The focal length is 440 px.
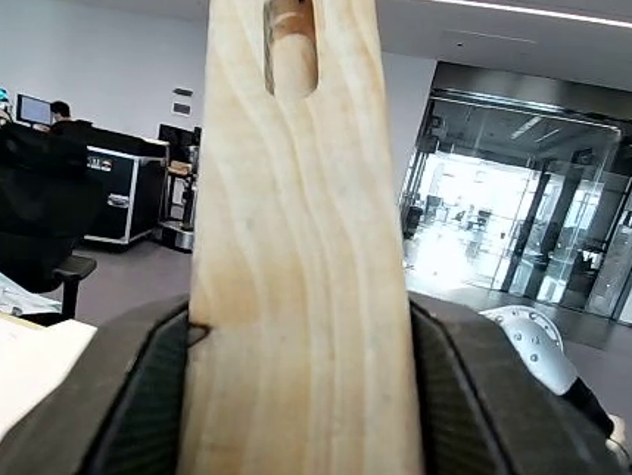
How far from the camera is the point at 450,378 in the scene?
65 mm

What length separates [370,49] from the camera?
0.334 feet

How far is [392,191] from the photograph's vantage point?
0.090m

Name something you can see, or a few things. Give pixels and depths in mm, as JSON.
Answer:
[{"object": "leg", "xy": [302, 257], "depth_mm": 83}]

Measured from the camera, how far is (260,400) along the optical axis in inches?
2.85

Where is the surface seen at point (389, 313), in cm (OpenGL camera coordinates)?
(1.3, -1.4, -7.9)

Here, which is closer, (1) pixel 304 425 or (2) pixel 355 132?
(1) pixel 304 425

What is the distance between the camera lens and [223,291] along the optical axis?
0.080 metres

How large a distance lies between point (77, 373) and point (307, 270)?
41mm

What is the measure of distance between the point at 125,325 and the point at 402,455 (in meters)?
0.050

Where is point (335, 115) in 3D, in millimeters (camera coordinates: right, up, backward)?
(4, 25, -94)

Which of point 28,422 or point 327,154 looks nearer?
point 28,422

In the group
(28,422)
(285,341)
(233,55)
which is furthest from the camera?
(233,55)

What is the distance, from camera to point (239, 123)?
0.093 m

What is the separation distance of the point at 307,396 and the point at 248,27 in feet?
0.260

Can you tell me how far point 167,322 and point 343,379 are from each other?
3.1cm

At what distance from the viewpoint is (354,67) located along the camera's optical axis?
0.100m

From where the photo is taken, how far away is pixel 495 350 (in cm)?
6.6
